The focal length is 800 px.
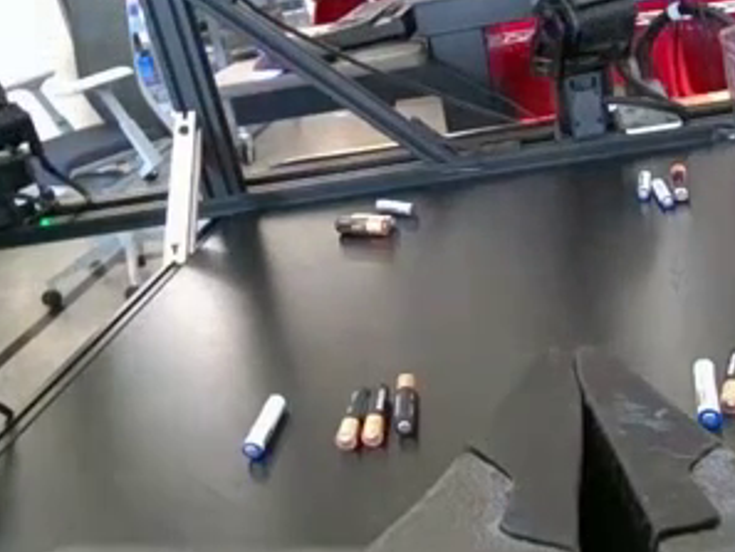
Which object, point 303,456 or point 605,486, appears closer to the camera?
point 605,486

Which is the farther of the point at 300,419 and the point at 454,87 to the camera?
the point at 454,87

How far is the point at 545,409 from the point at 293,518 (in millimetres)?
300

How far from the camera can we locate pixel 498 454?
7.3cm

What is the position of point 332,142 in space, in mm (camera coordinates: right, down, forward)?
(-36, -153, 928)

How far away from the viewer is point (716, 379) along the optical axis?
1.217ft

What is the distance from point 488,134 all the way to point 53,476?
503 millimetres

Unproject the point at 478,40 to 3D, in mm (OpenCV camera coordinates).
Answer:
(122, -254, 853)

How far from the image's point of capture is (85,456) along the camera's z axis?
0.458 metres

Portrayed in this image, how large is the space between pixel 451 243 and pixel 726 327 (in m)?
0.240

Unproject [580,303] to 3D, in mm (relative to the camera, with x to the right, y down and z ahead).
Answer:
(130, 17, 475)

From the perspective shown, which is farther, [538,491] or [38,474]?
[38,474]

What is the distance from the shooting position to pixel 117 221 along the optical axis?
2.690 feet

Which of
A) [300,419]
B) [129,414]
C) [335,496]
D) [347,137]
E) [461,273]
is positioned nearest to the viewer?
[335,496]

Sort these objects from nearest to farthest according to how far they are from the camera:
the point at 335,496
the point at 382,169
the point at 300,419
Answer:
the point at 335,496 < the point at 300,419 < the point at 382,169

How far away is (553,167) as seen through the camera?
2.356 ft

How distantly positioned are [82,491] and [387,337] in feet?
0.597

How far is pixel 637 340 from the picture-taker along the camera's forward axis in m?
0.422

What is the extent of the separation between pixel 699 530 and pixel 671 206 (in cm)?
55.8

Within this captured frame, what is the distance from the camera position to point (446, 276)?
559 mm

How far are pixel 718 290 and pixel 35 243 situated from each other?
0.662 metres

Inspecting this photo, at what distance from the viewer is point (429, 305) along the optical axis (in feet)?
1.710

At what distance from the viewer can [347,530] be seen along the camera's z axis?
1.135ft
